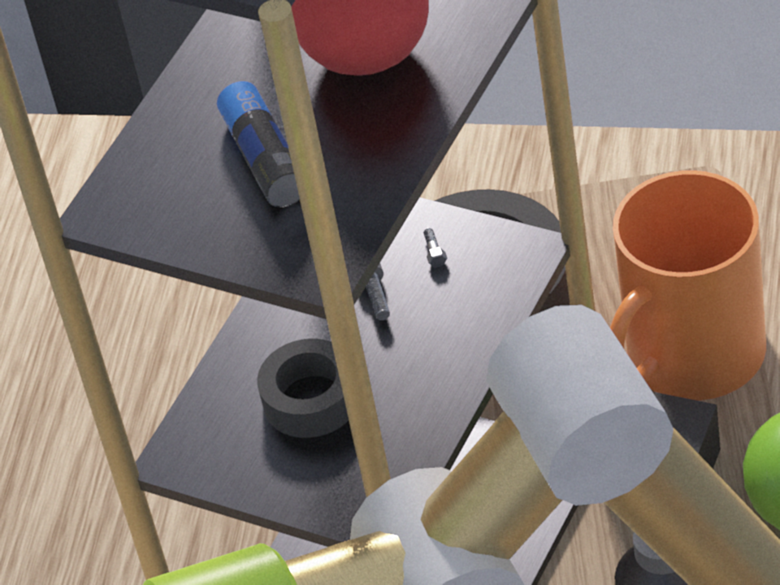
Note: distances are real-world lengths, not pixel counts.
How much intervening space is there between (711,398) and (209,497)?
1.247 ft

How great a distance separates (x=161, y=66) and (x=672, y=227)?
120.0 cm

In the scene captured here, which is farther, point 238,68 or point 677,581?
point 677,581

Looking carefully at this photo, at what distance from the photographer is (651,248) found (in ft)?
5.856

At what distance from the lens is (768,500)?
1664mm

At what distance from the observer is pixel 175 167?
142.3 cm

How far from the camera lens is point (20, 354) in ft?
6.145

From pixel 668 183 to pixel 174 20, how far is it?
1261 mm

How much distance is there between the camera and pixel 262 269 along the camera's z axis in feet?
4.499

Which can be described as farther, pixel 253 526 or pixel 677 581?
pixel 253 526

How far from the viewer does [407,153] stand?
1409mm

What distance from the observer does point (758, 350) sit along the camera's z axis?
1.773 metres

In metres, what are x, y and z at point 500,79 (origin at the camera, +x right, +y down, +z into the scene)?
(0.124, -0.239, 3.348)

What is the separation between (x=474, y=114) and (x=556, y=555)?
1.641 m

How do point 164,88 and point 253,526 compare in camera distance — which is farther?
point 253,526

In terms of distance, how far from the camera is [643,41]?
335.9 cm

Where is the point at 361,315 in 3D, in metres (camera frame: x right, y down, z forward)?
(-0.015, 0.012, 1.594)
